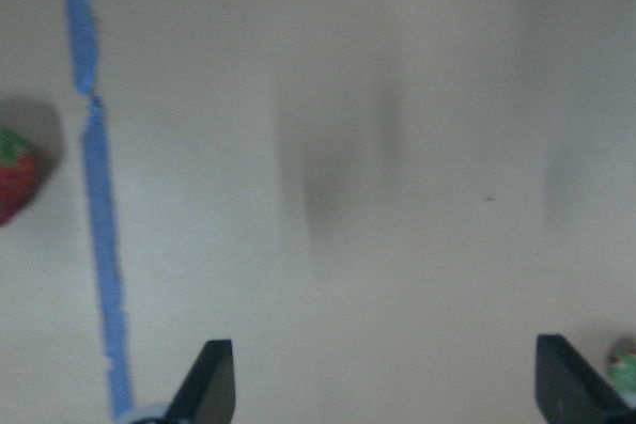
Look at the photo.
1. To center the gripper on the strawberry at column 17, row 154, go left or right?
left
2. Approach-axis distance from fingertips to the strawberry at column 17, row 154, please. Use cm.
0.9
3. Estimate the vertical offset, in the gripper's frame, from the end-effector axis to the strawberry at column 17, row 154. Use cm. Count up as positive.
+6.2
